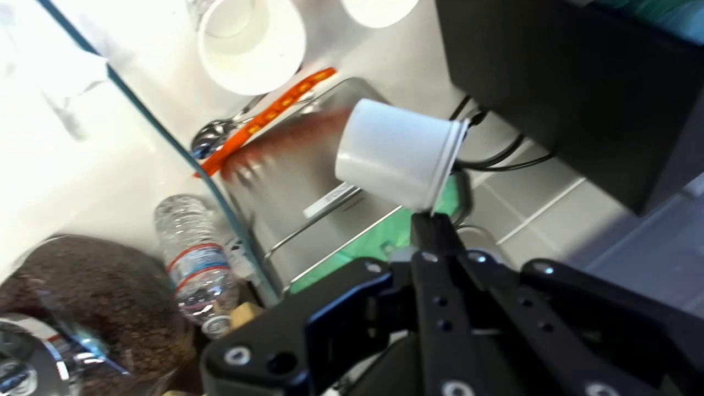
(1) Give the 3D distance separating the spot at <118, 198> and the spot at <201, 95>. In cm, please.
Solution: Approximately 16.3 cm
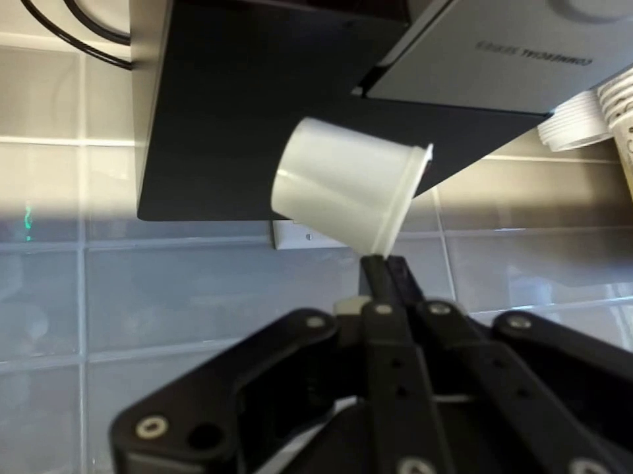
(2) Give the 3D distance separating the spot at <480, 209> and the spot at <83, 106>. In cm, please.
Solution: Approximately 47.7 cm
